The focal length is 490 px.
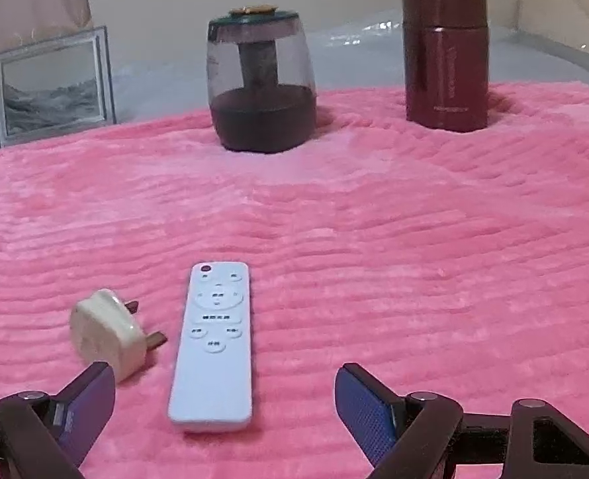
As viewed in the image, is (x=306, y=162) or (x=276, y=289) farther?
(x=306, y=162)

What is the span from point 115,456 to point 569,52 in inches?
50.42

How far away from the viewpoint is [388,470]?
6.9 centimetres

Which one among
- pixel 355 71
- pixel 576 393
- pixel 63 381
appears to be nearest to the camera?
pixel 576 393

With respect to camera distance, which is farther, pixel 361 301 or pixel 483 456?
pixel 361 301

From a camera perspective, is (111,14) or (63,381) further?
(111,14)

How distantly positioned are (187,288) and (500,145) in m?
0.381

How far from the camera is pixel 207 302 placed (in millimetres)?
298

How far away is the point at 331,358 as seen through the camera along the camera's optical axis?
27.1 cm

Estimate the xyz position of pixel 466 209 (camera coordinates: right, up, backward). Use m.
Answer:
(0.144, 0.026, -0.398)

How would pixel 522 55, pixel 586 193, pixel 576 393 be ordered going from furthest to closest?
pixel 522 55 → pixel 586 193 → pixel 576 393

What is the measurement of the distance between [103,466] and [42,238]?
26.1cm

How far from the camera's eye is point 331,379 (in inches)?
10.15

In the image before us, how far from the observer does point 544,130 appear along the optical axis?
1.780 feet

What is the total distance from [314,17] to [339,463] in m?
1.217

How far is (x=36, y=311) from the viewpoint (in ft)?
1.047

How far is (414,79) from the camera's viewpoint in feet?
1.931

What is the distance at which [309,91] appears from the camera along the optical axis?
55.2 centimetres

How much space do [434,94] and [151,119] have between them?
40.2 cm

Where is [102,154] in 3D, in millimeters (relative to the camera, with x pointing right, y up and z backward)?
(-229, 104, -564)

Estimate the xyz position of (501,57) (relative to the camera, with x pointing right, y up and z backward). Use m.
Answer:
(0.463, 0.391, -0.970)

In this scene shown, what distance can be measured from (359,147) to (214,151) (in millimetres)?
166

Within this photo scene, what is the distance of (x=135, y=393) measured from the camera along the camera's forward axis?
25.2 cm
